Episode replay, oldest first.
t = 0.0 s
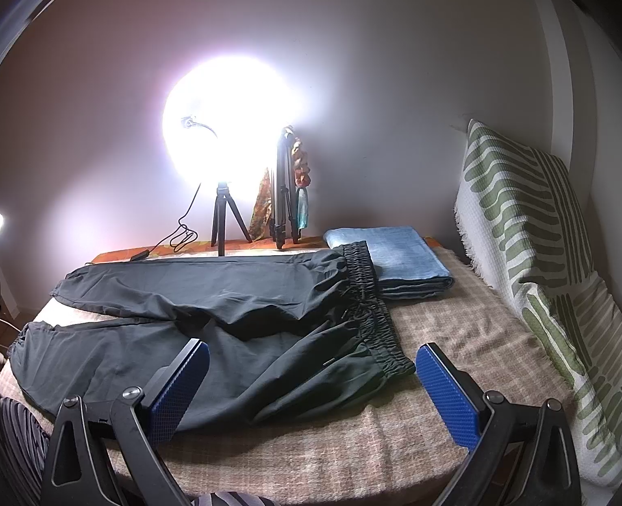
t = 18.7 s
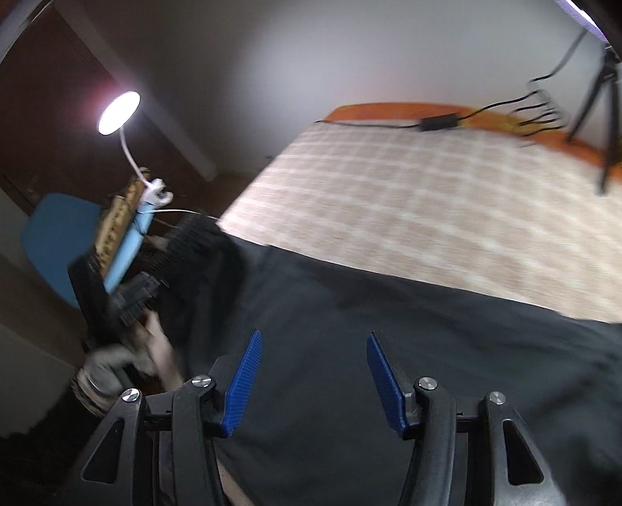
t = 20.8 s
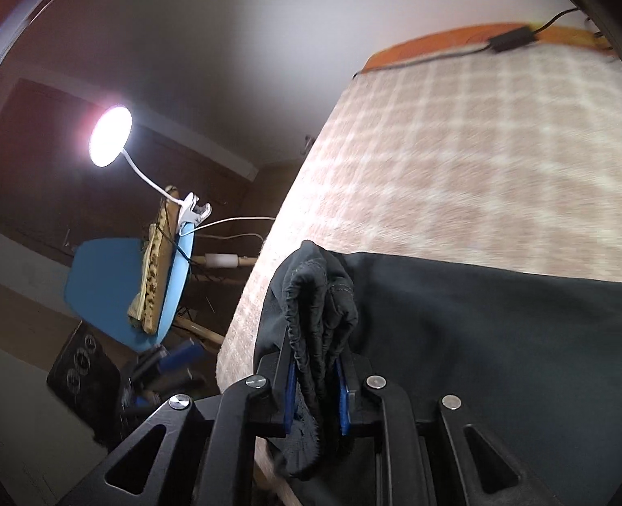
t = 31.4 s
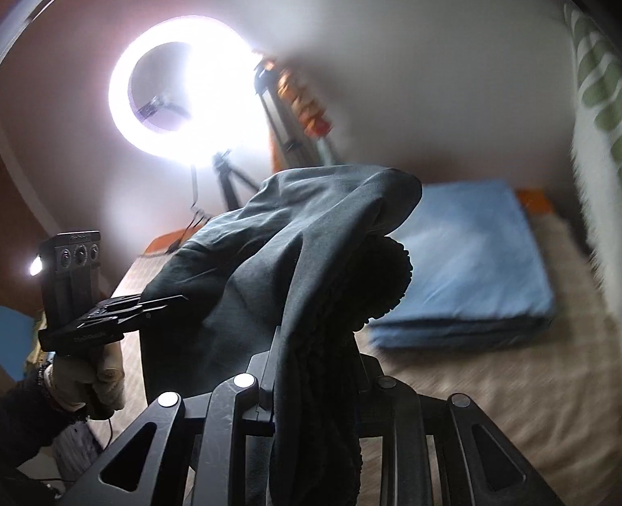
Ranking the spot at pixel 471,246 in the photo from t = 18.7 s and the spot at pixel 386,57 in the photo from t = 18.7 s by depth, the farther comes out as the spot at pixel 386,57 in the photo from t = 18.7 s.
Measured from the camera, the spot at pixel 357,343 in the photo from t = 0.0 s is 36.7 cm away.
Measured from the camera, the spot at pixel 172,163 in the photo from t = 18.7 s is 133.2 cm away.
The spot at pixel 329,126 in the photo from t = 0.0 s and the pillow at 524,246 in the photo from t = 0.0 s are 62.5 cm apart.
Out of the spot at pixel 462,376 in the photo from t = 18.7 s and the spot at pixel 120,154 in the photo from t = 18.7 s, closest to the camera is the spot at pixel 462,376 in the photo from t = 18.7 s.
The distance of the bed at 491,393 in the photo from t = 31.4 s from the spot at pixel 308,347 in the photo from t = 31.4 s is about 25.3 cm.
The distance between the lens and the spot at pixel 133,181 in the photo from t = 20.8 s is 110.1 cm.
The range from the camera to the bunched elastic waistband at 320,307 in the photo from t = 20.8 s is 9.2 cm.
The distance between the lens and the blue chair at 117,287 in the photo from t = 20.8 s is 62.7 cm.
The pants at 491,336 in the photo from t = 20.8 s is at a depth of 10.4 cm.
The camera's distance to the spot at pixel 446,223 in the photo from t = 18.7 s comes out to 23.0 cm.
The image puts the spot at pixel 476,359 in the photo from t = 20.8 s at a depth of 10.4 cm.
